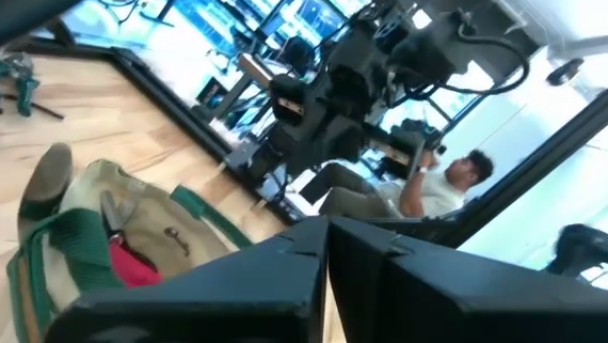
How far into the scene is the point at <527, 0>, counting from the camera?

The depth at the point at <527, 0> is 12.8 feet.

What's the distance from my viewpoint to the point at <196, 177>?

The point at <196, 177> appears at a camera distance of 1.9 feet.

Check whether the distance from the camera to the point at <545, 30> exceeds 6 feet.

Yes

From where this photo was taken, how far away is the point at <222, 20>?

The distance between the lens and the point at <222, 20> is 14.6 feet.

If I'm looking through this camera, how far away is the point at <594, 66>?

The depth of the point at <594, 66> is 12.6 feet.

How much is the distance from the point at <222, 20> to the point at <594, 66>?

A string stretched from the point at <222, 20> to the point at <594, 66> would measure 14.3 feet.

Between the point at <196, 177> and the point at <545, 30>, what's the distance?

The actual distance between the point at <196, 177> and the point at <545, 30> is close to 16.0 feet.

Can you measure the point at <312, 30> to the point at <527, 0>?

Measured in 3D, the distance from the point at <312, 30> to the point at <527, 0> is 8.1 feet.

